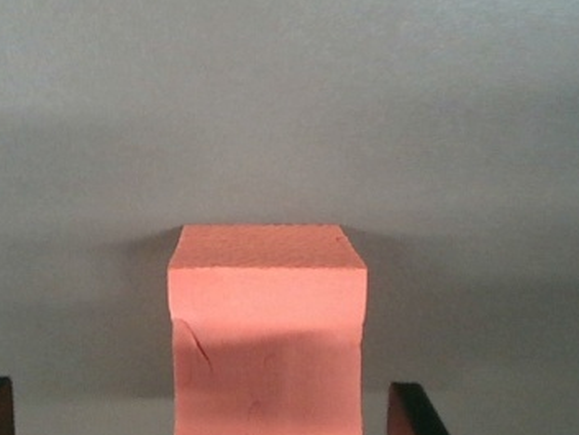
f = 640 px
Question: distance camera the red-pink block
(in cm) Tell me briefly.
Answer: Approximately 18.7cm.

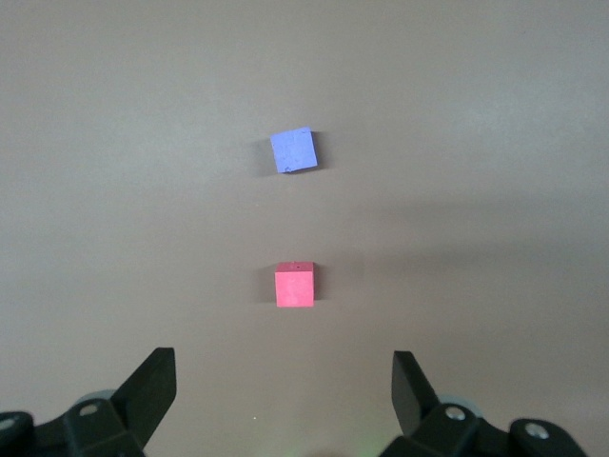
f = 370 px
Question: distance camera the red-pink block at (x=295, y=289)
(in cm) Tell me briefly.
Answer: Approximately 59.3cm.

